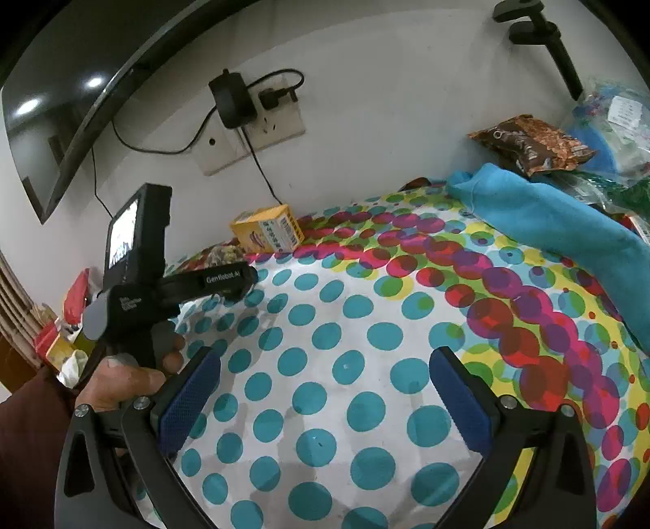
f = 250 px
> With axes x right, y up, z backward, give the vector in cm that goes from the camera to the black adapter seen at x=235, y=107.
(-10.0, 19.0, -22.2)
